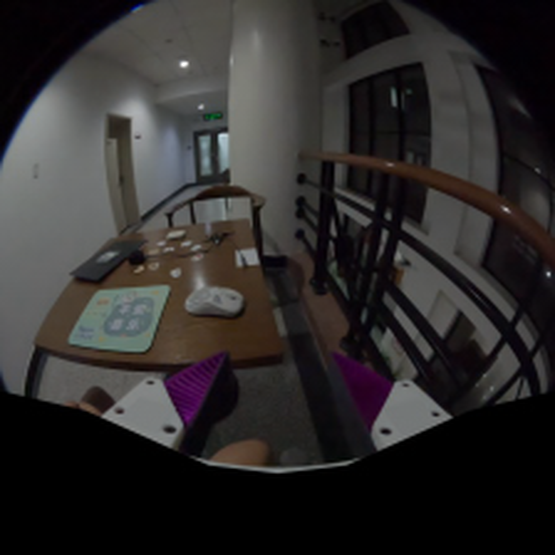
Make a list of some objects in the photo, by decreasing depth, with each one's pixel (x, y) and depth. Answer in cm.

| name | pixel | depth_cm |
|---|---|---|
| wooden chair | [219, 192] | 149.1 |
| white paper | [251, 256] | 63.0 |
| black laptop | [112, 256] | 62.8 |
| black round object | [137, 256] | 58.6 |
| white computer mouse | [206, 301] | 40.2 |
| green mouse pad | [115, 320] | 37.3 |
| small white object | [407, 412] | 7.0 |
| small white object | [147, 410] | 7.0 |

